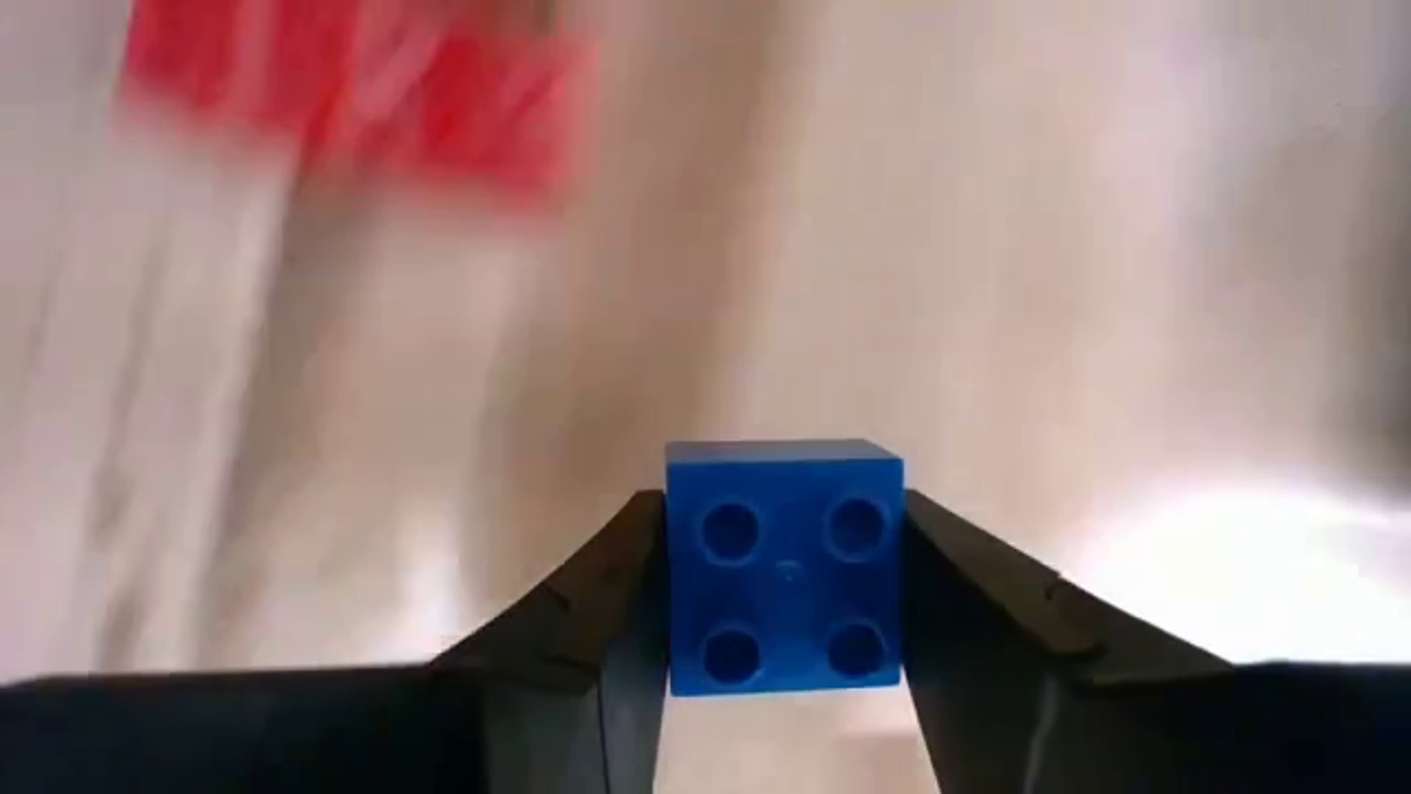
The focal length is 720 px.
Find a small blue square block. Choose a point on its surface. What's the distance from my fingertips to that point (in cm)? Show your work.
Where the fingertips would meet: at (790, 519), depth ≈ 10.9 cm
Small blue square block: at (781, 506), depth ≈ 8.9 cm
Forward = object depth − fingertip depth = 8.9 − 10.9 = -2.0 cm
Right of the fingertips ≈ -0.3 cm
Down from the fingertips ≈ -0.5 cm
Total distance = √(forward² + right² + down²) = √((-2.0)² + (-0.3)² + (-0.5)²) = 2.1 cm
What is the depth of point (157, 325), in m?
0.137
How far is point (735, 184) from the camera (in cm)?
17.0
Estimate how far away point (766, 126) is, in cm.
17.2
